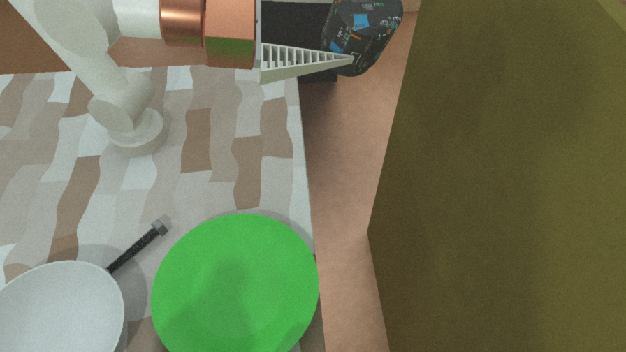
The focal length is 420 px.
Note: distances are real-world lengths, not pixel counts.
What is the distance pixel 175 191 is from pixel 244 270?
7.54 inches

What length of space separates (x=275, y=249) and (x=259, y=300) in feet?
0.26

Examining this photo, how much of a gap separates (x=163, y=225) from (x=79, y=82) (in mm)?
426

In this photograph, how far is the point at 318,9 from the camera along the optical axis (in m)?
1.75

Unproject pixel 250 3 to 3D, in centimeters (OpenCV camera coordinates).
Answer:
(-6.5, -18.1, 43.4)

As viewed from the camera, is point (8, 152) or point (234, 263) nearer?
point (234, 263)

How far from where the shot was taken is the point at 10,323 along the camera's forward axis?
0.53m

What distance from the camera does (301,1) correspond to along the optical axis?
0.49 meters

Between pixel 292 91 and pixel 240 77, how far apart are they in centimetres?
11.5

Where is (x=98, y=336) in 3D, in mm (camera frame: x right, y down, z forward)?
(-281, 210, 544)

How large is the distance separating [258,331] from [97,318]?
218 mm

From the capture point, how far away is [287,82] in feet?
2.79

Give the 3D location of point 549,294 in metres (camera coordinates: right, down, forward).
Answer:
(0.269, 0.135, 0.472)

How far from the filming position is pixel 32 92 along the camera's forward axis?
825 mm

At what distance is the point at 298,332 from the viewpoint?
20.97 inches

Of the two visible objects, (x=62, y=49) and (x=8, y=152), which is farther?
(x=8, y=152)

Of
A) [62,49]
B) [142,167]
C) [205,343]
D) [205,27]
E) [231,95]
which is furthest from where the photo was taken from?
[231,95]

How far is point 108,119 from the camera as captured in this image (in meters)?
0.66

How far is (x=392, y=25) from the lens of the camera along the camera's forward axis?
0.44 m

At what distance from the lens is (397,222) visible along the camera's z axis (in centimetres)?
111.4

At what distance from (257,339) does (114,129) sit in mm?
410

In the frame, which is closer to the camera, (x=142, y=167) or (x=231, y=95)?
(x=142, y=167)

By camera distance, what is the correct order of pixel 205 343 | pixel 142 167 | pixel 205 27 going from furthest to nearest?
pixel 142 167, pixel 205 343, pixel 205 27
